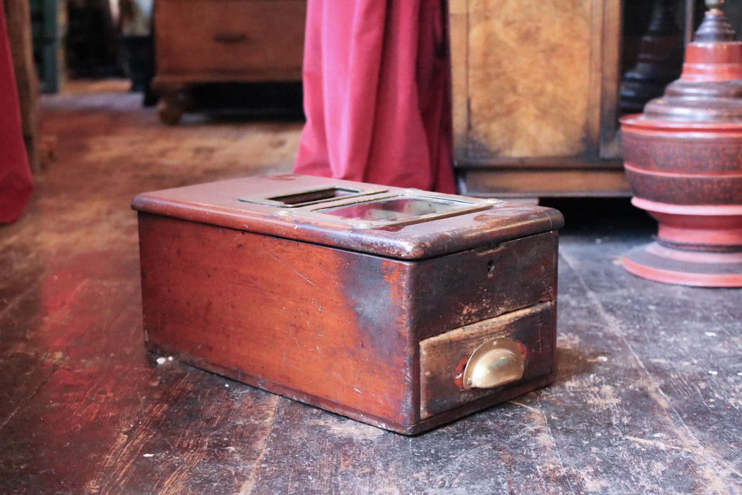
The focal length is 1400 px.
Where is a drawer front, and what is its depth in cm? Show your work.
Location: (479, 336)
Endpoints: (420, 388), (555, 327)
Apparent span = √((555 - 420)² + (388 - 327)²) = 148 px
Real span ≈ 15.9 cm
Distance from the camera = focal length × real span / apparent span = 1400 × 15.9 / 148 = 150.4 cm
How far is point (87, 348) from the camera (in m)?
1.762
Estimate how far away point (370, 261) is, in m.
1.440
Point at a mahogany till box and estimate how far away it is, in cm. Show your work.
Location: (351, 293)
Endpoints: (141, 267), (554, 320)
Apparent span = √((554 - 141)² + (320 - 267)²) = 416 px
Real span ≈ 45.3 cm
Distance from the camera = focal length × real span / apparent span = 1400 × 45.3 / 416 = 152.5 cm
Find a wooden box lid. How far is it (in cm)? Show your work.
Location: (351, 213)
Endpoints: (134, 198), (561, 225)
Apparent span = √((561 - 134)² + (225 - 198)²) = 428 px
Real span ≈ 47.5 cm
Distance from the camera = focal length × real span / apparent span = 1400 × 47.5 / 428 = 155.4 cm
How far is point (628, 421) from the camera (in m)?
1.490
